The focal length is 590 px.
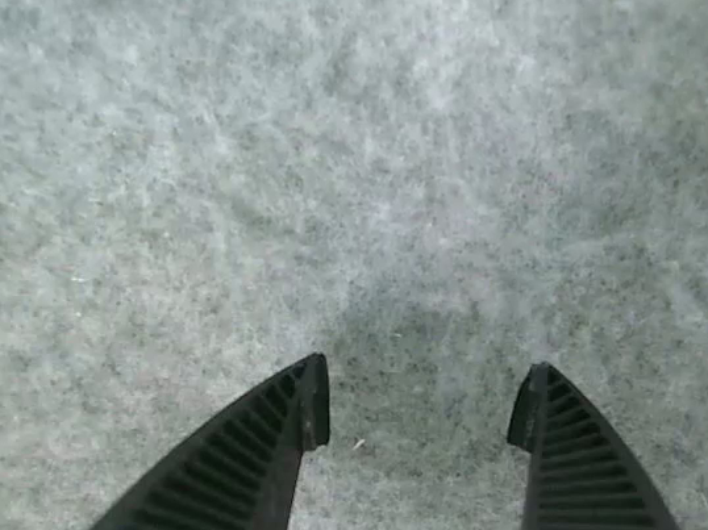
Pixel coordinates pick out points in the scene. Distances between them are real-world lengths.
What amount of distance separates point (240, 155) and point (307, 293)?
0.03 m

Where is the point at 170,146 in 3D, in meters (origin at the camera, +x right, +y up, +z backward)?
(-0.039, 0.025, -0.129)

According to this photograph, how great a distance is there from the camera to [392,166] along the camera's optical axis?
131mm

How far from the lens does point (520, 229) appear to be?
13.3 cm

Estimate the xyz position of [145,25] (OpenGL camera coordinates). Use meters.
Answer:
(-0.043, 0.049, -0.126)

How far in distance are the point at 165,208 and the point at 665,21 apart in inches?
4.59

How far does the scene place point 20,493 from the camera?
0.449 ft

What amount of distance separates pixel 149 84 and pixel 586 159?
3.78 inches

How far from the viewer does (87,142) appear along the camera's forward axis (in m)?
0.13

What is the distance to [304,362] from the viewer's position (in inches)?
4.73

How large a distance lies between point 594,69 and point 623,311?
0.06 m

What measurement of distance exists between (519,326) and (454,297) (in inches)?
0.66

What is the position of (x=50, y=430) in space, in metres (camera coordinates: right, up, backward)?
(-0.068, -0.037, -0.135)

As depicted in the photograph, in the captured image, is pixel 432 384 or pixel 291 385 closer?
pixel 291 385

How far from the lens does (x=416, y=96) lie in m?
0.13

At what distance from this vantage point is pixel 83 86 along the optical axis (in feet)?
0.42

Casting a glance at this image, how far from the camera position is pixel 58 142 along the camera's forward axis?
0.13 meters

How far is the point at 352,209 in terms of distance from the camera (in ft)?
0.43

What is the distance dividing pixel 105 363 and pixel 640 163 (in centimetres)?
12.8

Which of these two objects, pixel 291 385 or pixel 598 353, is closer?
pixel 291 385
